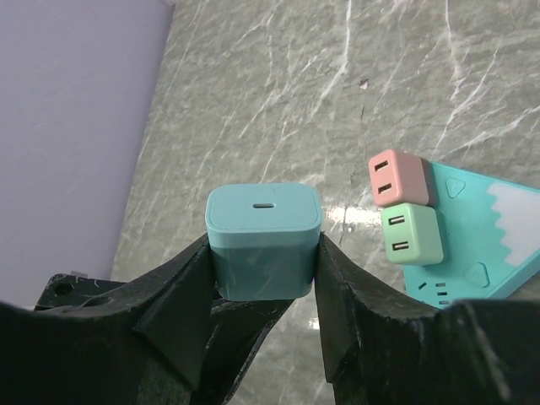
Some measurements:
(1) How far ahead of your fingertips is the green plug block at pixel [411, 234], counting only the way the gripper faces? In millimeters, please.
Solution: 43 mm.
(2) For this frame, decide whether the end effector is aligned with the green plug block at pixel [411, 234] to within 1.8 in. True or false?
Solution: False.
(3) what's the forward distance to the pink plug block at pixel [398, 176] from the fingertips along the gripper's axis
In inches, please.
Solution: 3.2 in.
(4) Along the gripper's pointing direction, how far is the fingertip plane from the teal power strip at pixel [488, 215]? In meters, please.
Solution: 0.057 m.
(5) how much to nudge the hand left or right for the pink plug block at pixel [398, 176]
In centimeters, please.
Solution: Right 9.1 cm.
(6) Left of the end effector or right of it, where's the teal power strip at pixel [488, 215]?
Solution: Right.
